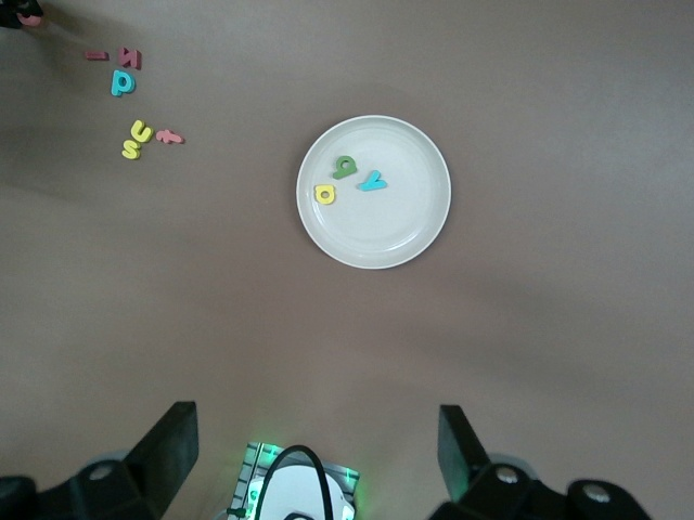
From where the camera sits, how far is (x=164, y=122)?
555 millimetres

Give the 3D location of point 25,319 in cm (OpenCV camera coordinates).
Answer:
(-51.6, 9.1, 66.1)

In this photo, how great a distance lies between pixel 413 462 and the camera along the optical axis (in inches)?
27.34

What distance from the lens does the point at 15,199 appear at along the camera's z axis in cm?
60.1

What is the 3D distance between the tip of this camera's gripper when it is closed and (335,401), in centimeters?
53.1

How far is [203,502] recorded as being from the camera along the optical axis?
755mm

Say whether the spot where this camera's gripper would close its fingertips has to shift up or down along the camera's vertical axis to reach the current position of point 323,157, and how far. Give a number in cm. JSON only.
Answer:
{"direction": "up", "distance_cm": 19.5}

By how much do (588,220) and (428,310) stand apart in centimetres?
24.5

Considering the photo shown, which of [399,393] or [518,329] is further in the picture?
[399,393]

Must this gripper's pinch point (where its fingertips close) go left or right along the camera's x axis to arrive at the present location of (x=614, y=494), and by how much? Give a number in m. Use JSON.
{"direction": "right", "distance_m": 0.071}

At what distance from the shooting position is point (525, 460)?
0.676 m

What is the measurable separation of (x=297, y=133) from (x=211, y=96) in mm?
120

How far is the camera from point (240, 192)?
57.8 centimetres

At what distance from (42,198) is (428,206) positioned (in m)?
0.549

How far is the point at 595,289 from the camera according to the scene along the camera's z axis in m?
0.583

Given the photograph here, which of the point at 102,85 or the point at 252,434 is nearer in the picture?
the point at 102,85

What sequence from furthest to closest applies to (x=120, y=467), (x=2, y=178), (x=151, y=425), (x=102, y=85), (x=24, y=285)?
1. (x=151, y=425)
2. (x=24, y=285)
3. (x=2, y=178)
4. (x=102, y=85)
5. (x=120, y=467)

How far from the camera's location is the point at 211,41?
1.708 ft

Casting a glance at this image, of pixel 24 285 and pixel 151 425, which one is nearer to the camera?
pixel 24 285

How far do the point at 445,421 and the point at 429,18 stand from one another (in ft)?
1.650

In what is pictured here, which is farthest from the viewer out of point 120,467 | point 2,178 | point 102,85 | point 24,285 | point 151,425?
point 151,425

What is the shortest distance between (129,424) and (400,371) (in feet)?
1.553

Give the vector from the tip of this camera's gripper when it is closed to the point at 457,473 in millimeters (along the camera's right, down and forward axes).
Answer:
(42, 3, -41)

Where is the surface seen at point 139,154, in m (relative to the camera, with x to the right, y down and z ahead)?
(-0.287, -0.147, 0.568)

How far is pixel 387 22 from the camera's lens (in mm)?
502

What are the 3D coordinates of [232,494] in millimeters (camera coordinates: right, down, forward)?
(-210, 417, 745)

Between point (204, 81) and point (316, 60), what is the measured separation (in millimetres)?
147
